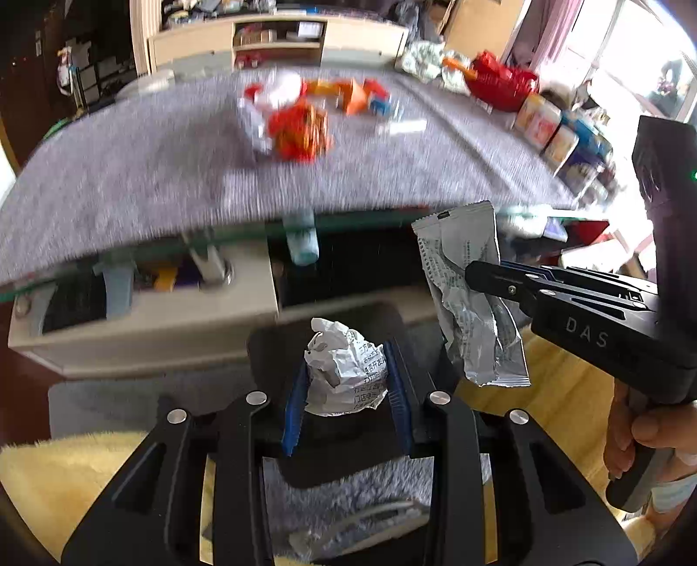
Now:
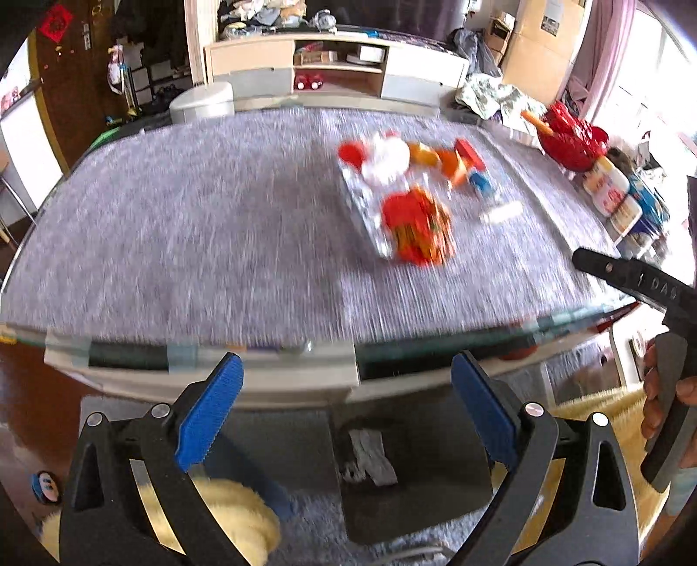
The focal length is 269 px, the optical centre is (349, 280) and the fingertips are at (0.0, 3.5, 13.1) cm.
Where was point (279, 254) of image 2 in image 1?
[182, 172]
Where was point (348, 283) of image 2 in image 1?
[233, 179]
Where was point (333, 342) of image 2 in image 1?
[213, 223]
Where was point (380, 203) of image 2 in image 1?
[266, 118]
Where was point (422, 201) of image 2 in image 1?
[299, 108]
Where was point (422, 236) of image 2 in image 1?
[296, 132]
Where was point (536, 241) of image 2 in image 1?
[441, 151]
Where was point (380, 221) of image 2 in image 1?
[262, 130]
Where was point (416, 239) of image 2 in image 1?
[291, 136]
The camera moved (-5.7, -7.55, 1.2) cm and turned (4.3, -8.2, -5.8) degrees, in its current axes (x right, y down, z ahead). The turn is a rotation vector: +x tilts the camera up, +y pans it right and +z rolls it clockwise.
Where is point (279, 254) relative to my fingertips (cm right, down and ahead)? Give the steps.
In image 1: (182, 172)
Lens distortion: too large to triangulate
Estimated depth ≈ 20.8 cm
Right of the camera ≈ -5.6 cm
Down from the camera ≈ -2.1 cm
From the fingertips = (right, down, depth) - fingertips = (-5.6, -2.1, 20.8) - (0.0, 3.5, 13.1) = (-5.6, -5.6, 7.7) cm
Between the fingers? no
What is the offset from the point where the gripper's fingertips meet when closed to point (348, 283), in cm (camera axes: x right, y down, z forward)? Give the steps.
In image 1: (233, 179)
Lens distortion: too large to triangulate
Estimated depth ≈ 19.9 cm
Right of the camera = (x - centre x) × depth / focal length = (348 - 349) × 19.9 / 269 = -0.1 cm
Down from the camera = (y - centre y) × depth / focal length = (283 - 280) × 19.9 / 269 = 0.2 cm
From the fingertips = (right, down, depth) - fingertips = (-0.1, 0.2, 19.9) - (0.0, 3.5, 13.1) = (-0.1, -3.3, 6.8) cm
Between the fingers? no
